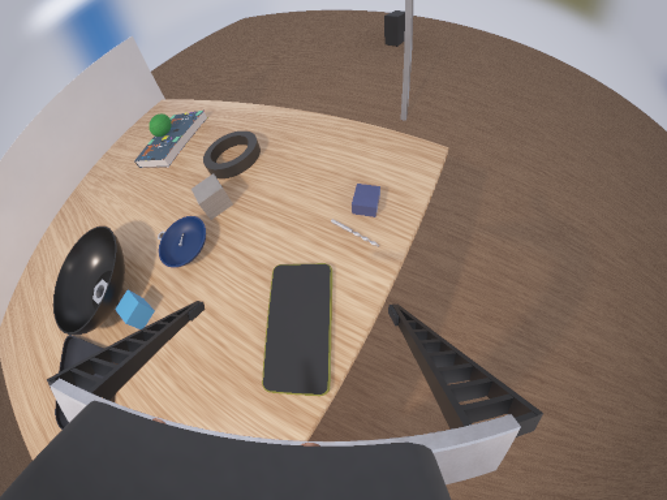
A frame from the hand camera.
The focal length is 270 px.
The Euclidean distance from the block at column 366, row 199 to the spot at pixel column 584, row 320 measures 117.8 cm.
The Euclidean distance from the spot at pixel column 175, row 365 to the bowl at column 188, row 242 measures 18.3 cm.
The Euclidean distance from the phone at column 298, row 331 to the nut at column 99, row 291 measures 36.2 cm.
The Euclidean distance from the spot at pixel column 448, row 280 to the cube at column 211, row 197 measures 87.5 cm.
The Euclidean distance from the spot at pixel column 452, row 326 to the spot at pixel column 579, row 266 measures 75.1 cm.
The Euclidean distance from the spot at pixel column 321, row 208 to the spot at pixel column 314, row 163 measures 9.7 cm.
